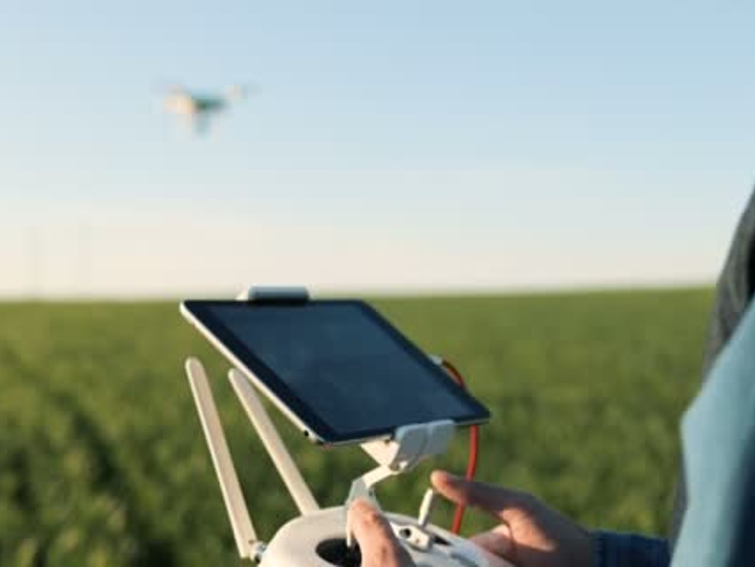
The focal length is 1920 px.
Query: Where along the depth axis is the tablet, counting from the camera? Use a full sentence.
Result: The tablet has a depth from the camera of 4.4 feet.
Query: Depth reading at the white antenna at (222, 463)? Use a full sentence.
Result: The white antenna at (222, 463) is at a depth of 4.7 feet.
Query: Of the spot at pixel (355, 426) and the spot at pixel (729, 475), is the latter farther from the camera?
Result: No.
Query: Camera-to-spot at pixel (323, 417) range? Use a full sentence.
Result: The range from the camera to the spot at pixel (323, 417) is 4.1 feet.
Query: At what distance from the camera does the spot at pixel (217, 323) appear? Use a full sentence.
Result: The image puts the spot at pixel (217, 323) at a depth of 4.3 feet.
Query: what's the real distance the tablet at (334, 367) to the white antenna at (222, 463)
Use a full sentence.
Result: The 3D distance between the tablet at (334, 367) and the white antenna at (222, 463) comes to 0.5 feet.
